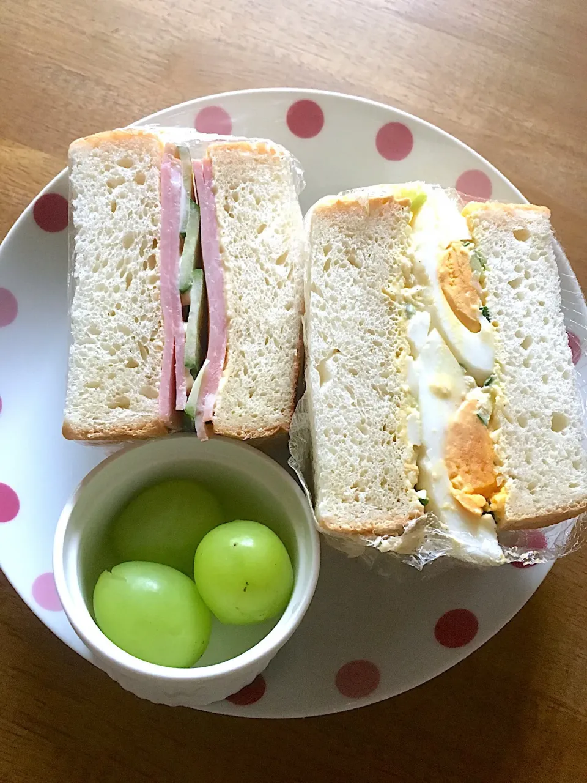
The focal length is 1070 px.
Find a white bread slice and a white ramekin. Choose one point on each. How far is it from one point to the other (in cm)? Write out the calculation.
White bread slice: at (358, 363), depth ≈ 34.9 cm
White ramekin: at (126, 484), depth ≈ 34.9 cm
Offset in the image plane ≈ 8.5 cm
Depth offset = 34.9 − 34.9 = 0.0 cm
Straight-line distance = √(offset in the image plane² + depth offset²) = √(8.5² + 0.0²) = 8.5 cm
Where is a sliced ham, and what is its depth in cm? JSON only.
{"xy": [212, 296], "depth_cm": 35.3}
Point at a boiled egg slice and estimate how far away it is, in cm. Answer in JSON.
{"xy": [431, 456], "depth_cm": 34.3}
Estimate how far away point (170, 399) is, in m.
0.351
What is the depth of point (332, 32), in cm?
40.6
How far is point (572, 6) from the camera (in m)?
0.415
